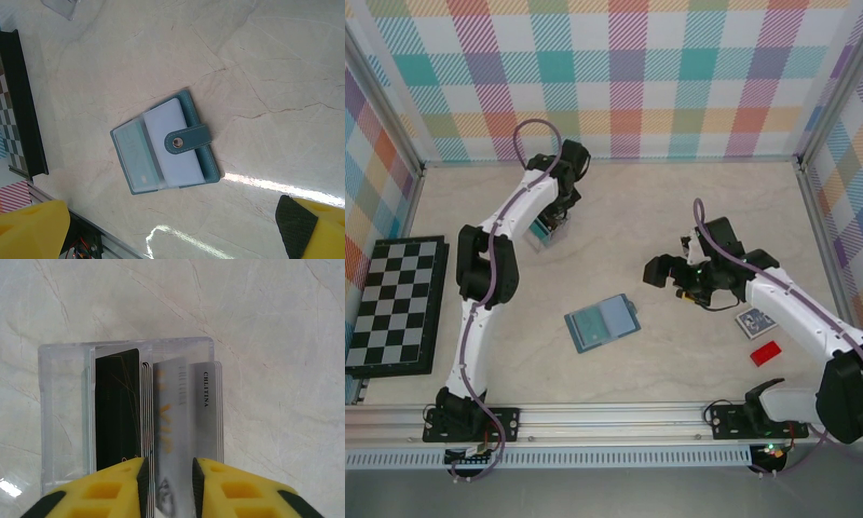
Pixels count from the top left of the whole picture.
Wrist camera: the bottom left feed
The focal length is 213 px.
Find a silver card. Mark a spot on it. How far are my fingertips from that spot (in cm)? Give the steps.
Where the fingertips would meet: pixel (170, 469), depth ≈ 9.3 cm
Silver card: pixel (173, 421), depth ≈ 11.4 cm
Ahead = object depth - fingertip depth = 11.4 - 9.3 = 2.1 cm
Right of the fingertips ≈ 0.1 cm
Down from the fingertips ≈ -1.8 cm
Total distance = sqrt(ahead^2 + right^2 + down^2) = sqrt(2.1^2 + 0.1^2 + (-1.8)^2) = 2.8 cm
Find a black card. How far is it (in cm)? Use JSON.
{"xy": [115, 410], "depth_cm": 12.1}
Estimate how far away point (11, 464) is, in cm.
16.6
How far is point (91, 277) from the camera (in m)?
0.17
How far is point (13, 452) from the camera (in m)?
0.17
